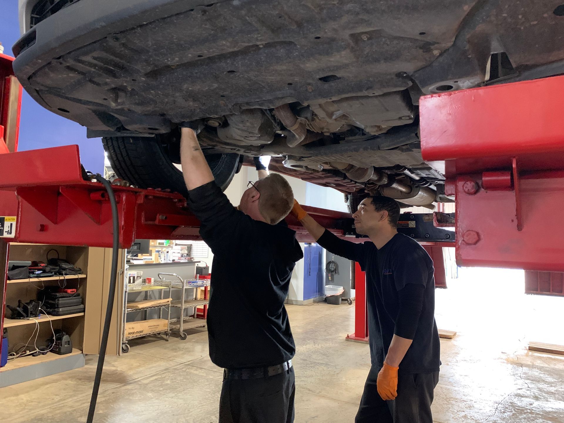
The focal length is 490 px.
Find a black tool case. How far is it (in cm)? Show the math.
Pixel: (65, 310)
Opposite edges: (45, 312), (83, 308)
Apparent span = sqrt((83 - 45)^2 + (312 - 308)^2) = 38 px
True span: about 35.8 cm
Distance from the camera = focal length * true span / apparent span = 490 * 35.8 / 38 = 461.6 cm
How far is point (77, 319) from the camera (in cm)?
480.0
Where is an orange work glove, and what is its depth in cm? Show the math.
Pixel: (387, 382)
Opposite edges: (387, 364), (387, 400)
Apparent span = 400 - 364 = 36 px
True span: about 17.0 cm
Distance from the camera = focal length * true span / apparent span = 490 * 17.0 / 36 = 231.4 cm
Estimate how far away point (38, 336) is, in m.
4.630
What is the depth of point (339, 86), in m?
1.726
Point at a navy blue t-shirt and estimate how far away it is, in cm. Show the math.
Pixel: (386, 295)
Opposite edges: (372, 242), (427, 372)
Apparent span = sqrt((427 - 372)^2 + (372 - 242)^2) = 141 px
True span: about 71.2 cm
Distance from the camera = focal length * true span / apparent span = 490 * 71.2 / 141 = 247.4 cm
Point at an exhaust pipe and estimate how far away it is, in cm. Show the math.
Pixel: (291, 124)
Opposite edges: (281, 105), (300, 142)
Apparent span = sqrt((300 - 281)^2 + (142 - 105)^2) = 42 px
True span: about 17.8 cm
Distance from the camera = focal length * true span / apparent span = 490 * 17.8 / 42 = 207.7 cm
